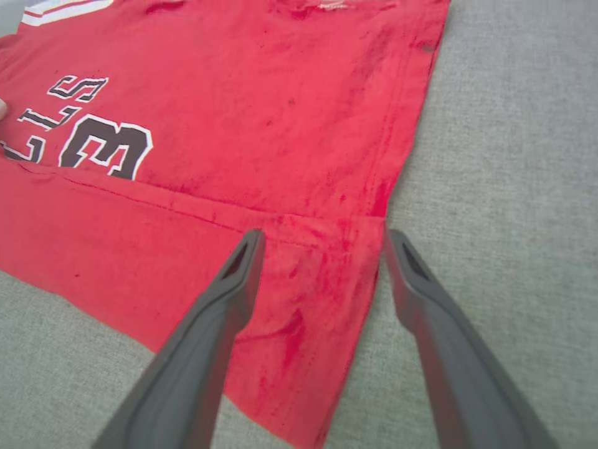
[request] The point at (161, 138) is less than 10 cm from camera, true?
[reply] No.
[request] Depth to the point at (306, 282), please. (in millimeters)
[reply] 138 mm.
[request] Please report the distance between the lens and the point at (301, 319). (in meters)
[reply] 0.13 m.
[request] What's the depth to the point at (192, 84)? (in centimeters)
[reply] 20 cm.
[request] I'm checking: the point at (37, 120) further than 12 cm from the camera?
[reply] Yes.
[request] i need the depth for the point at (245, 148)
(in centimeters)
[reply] 17 cm.
